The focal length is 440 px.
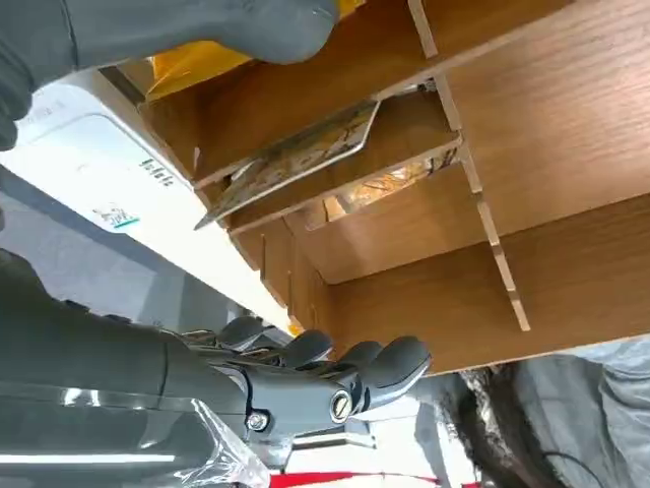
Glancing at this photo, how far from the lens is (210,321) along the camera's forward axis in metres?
1.242

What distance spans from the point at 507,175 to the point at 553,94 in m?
0.040

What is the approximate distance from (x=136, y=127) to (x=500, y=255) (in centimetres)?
18.0

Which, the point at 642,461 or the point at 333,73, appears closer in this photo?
the point at 333,73

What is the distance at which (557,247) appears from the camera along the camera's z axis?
0.217 metres

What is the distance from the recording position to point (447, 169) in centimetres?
21.0

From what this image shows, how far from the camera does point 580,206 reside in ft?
0.715

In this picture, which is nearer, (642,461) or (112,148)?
(112,148)

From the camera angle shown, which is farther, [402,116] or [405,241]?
[405,241]

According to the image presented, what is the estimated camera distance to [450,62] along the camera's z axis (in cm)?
13.7

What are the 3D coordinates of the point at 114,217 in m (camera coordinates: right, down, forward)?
(-0.134, -0.017, 0.270)

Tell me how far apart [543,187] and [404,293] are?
0.085 metres

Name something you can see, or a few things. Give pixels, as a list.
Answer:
- card (291,162)

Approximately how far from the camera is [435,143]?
6.12 inches

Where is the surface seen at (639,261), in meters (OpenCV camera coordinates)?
(0.137, 0.008, 0.200)

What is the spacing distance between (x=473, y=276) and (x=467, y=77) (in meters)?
0.099

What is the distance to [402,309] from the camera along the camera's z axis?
23.8cm

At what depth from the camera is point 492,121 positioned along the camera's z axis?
7.47 inches
